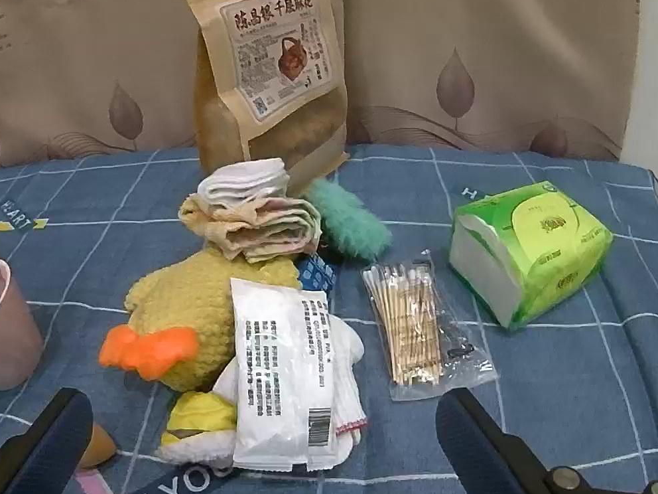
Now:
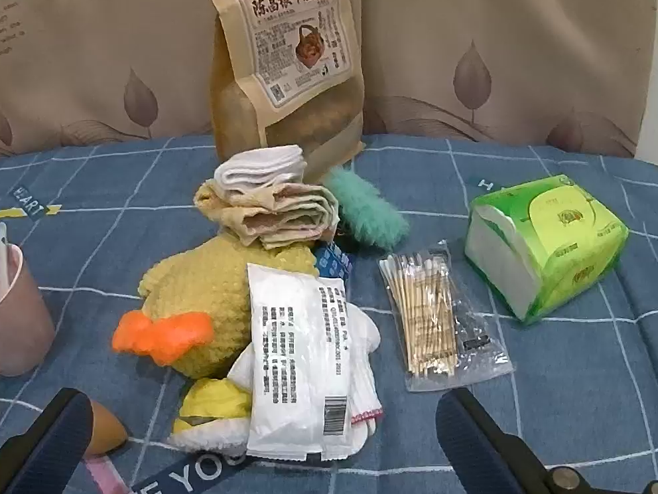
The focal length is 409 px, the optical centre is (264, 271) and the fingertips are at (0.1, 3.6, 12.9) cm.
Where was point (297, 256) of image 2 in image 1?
[280, 269]
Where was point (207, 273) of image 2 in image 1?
[192, 288]
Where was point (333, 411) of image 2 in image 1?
[318, 422]
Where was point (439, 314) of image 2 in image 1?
[423, 324]
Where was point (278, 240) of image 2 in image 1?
[261, 254]
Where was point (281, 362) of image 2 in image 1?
[265, 375]
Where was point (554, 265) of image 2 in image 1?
[538, 272]
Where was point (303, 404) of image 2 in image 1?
[287, 416]
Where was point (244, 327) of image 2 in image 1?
[228, 340]
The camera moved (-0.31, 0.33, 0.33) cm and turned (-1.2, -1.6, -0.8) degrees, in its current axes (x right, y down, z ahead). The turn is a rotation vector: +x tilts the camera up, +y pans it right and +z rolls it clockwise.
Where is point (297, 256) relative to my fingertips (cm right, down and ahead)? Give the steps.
Match in image 1: (280, 269)
Lens distortion: small
With the camera's turn undone = (280, 269) rotated by (1.2, 1.6, 0.8) degrees = (292, 261)
Parallax in x = 292 - 297 = -5 px, too small to triangulate
Depth ≈ 27.1 cm
Right of the camera = (x - centre x) × depth / focal length = (297 - 264) × 27.1 / 409 = 2.2 cm
Down from the camera = (y - centre y) × depth / focal length = (256 - 271) × 27.1 / 409 = -1.0 cm
From the fingertips = (right, down, depth) - fingertips = (2.2, -1.0, 27.1) - (0.1, 3.6, 12.9) = (2.1, -4.6, 14.2) cm
If I closed now, would that point be between the fingertips? no
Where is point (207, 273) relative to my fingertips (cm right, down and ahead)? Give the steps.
Match in image 1: (192, 288)
Lens distortion: small
With the camera's turn undone = (192, 288) rotated by (1.2, 1.6, 0.8) degrees = (204, 278)
Parallax in y = 278 - 273 = 5 px, too small to triangulate
Depth ≈ 25.3 cm
Right of the camera = (x - centre x) × depth / focal length = (207 - 264) × 25.3 / 409 = -3.5 cm
Down from the camera = (y - centre y) × depth / focal length = (273 - 271) × 25.3 / 409 = 0.1 cm
From the fingertips = (right, down, depth) - fingertips = (-3.5, 0.1, 25.3) - (0.1, 3.6, 12.9) = (-3.6, -3.5, 12.4) cm
If I closed now, would that point be between the fingertips? no
